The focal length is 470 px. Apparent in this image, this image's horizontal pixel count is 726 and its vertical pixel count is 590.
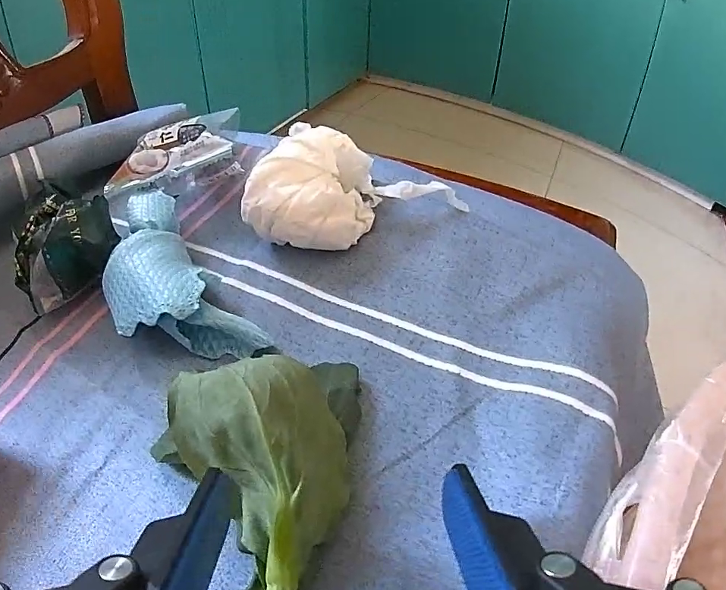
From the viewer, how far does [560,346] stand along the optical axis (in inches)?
7.33

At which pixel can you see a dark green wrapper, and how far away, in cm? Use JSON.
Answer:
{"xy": [59, 239], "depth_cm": 18.2}

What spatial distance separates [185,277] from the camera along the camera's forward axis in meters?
0.18

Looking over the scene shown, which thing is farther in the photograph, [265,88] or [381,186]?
[265,88]

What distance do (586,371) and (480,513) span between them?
10.7 cm

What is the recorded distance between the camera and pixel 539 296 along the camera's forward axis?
0.21 meters

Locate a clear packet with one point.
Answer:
(180, 148)

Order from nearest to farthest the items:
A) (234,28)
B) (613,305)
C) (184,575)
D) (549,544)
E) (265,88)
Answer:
1. (184,575)
2. (549,544)
3. (613,305)
4. (234,28)
5. (265,88)

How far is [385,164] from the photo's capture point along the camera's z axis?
11.13 inches

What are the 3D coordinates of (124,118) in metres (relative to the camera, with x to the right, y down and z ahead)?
(-0.168, -0.133, 0.290)

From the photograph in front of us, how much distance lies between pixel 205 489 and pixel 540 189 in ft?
3.83

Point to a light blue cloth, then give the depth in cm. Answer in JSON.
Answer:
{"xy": [165, 284], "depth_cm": 17.8}

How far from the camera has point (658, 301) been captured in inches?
34.72

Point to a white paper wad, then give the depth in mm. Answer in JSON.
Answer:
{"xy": [317, 193], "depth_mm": 214}

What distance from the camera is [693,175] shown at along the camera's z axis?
114.8 cm

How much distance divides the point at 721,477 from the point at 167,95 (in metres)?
0.94

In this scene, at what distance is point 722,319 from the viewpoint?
86.4 centimetres

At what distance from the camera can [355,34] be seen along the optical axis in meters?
1.29

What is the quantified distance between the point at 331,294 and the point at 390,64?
1.43 metres

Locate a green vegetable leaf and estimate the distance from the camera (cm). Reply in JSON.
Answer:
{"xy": [264, 428], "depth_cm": 12.7}

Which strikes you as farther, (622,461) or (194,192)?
(194,192)

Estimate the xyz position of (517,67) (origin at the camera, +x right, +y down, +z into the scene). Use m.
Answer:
(0.463, -0.693, 1.232)
